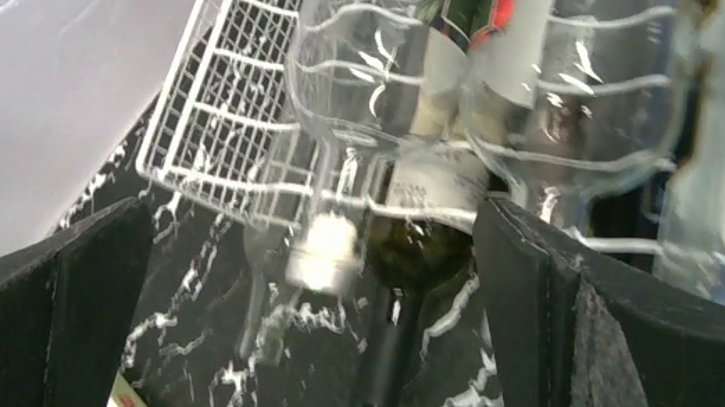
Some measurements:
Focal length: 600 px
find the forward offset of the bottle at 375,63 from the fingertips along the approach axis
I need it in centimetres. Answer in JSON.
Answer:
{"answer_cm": 12.0}
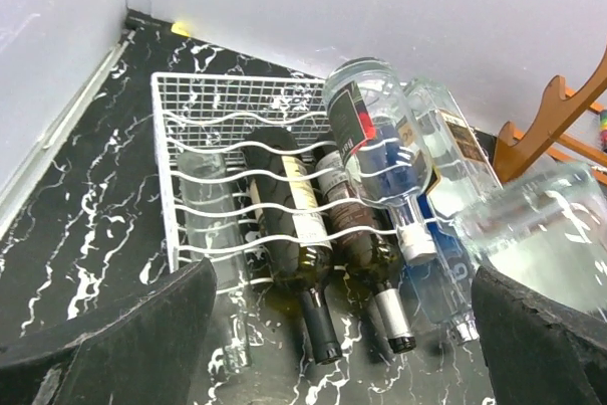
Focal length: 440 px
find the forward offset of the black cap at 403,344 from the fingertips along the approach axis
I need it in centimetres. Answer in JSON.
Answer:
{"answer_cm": 11.4}
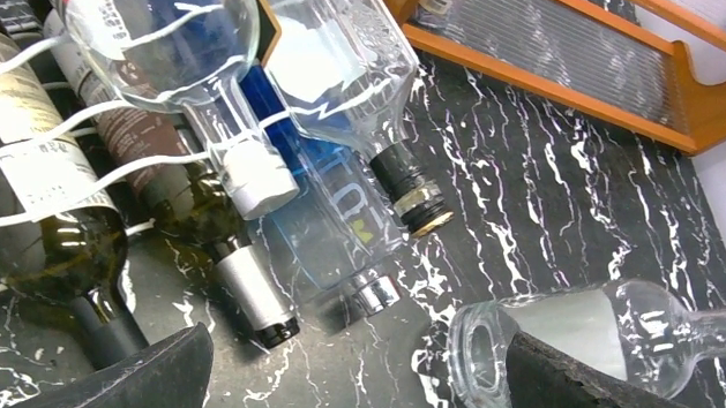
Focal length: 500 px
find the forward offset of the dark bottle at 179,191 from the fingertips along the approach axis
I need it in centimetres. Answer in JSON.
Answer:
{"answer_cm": 16.6}
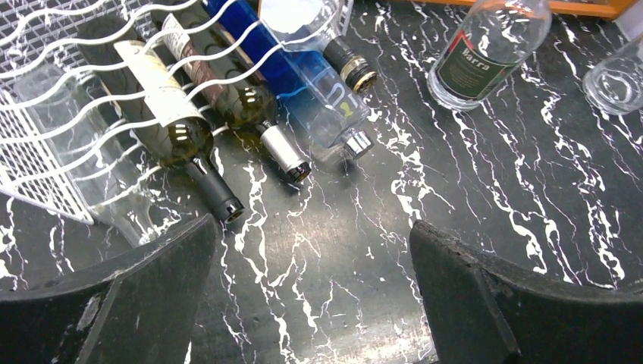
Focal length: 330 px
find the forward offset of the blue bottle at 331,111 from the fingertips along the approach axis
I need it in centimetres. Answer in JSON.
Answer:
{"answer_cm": 23.1}
